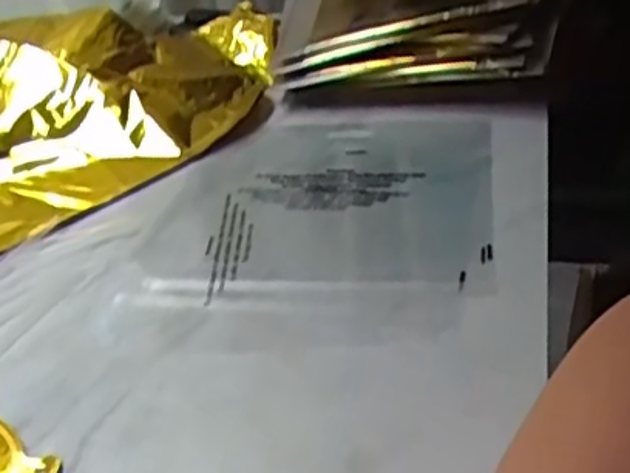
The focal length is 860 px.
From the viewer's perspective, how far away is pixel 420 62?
0.634 m

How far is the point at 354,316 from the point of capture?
46.1cm

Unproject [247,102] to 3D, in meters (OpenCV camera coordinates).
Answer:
(-0.052, -0.104, 0.672)

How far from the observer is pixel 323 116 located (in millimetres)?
663

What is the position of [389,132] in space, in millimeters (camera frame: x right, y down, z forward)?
(54, -76, 624)

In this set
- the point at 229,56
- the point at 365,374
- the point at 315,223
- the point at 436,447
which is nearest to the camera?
the point at 436,447

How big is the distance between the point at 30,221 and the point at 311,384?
263mm

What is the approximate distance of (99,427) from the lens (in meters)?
0.418

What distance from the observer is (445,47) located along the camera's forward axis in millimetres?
625

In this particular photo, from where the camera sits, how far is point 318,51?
0.665m

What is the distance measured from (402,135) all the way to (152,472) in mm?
322

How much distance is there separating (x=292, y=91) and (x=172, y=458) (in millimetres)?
368

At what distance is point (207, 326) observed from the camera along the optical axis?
1.537 feet

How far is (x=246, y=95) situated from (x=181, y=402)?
1.040ft

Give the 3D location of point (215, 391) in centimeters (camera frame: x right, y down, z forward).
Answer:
(-5.0, 7.8, 43.2)

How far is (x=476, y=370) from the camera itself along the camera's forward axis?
1.347ft

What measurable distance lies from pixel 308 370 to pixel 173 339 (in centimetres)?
7.9

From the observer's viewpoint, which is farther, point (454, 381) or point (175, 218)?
point (175, 218)

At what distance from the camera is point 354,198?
22.06 inches

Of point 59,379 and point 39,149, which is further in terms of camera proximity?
point 39,149

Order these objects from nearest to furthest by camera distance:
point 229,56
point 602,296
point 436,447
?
1. point 436,447
2. point 229,56
3. point 602,296

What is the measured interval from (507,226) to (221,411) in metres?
0.213

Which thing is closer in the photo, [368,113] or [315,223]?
[315,223]
